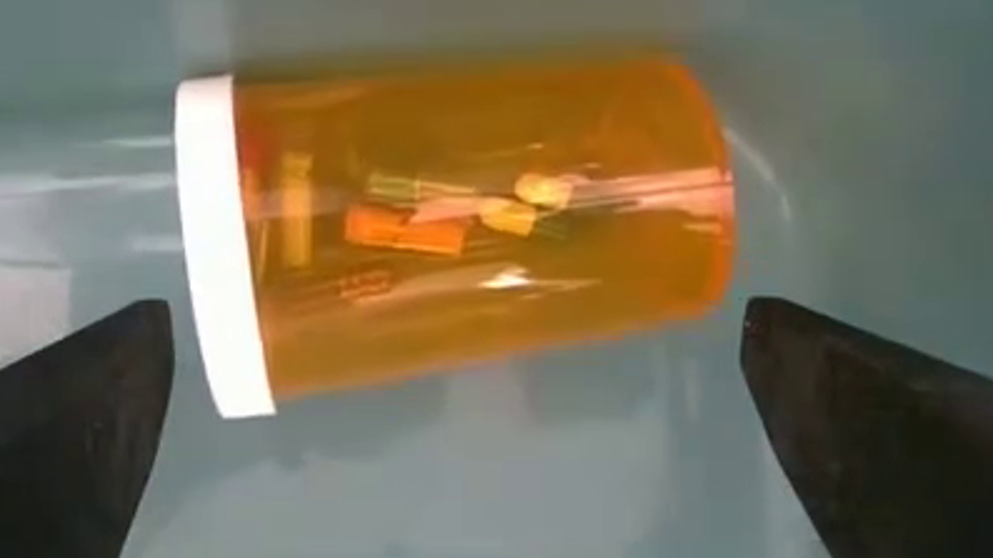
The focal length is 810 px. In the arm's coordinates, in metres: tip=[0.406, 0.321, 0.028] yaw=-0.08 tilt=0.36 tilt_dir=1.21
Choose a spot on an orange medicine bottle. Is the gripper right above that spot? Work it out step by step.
Orange medicine bottle: at (456, 228)
Spot straight below the gripper: (463, 338)
Error right in the picture ≈ -0.002 m
Error up in the picture ≈ 0.015 m
Picture right, in the arm's axes = (cos(yaw), sin(yaw)) = (cos(-0.08), sin(-0.08)) = (0.997, -0.080)
Picture up, in the arm's axes = (-sin(yaw), cos(yaw)) = (0.080, 0.997)
Move = error right · picture right + error up · picture up = -0.002 · (0.997, -0.080) + 0.015 · (0.080, 0.997) = (-0.001, 0.015) m
New position = tip + move = (0.406, 0.321) + (-0.001, 0.015) = (0.405, 0.336) m
Length of the move = √((-0.001)² + 0.015²) = 0.015 m
Lined up (within 0.02 m)? 0.015 < 0.02, so yes
